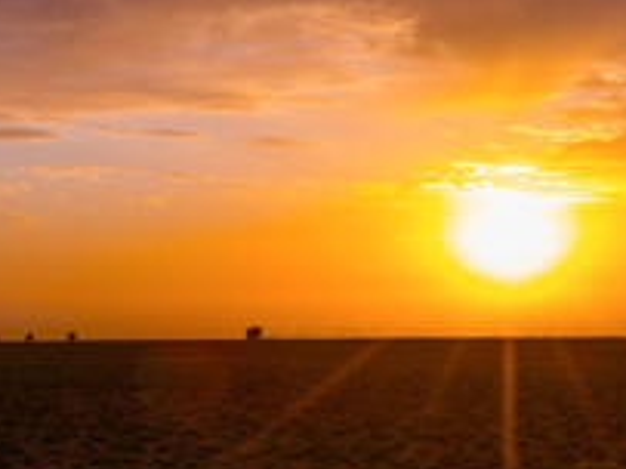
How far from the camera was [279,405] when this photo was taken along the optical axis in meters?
51.1

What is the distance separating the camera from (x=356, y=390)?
57325mm

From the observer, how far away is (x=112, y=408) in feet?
166

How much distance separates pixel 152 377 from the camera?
68.4 metres

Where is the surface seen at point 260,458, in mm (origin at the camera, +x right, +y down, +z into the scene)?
(-1442, 6634, 35493)

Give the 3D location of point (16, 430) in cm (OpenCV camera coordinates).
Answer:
(-1025, 685, 4300)

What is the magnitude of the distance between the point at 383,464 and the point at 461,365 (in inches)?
1655

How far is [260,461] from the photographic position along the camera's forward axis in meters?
34.9

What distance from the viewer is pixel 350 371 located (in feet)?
233

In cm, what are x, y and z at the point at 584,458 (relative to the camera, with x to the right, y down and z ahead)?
(816, 669, 3441)

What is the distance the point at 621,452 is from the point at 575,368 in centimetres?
3632

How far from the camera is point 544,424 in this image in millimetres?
42490

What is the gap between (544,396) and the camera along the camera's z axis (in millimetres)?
52745

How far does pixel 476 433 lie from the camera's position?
4002cm

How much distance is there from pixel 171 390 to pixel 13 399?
328 inches
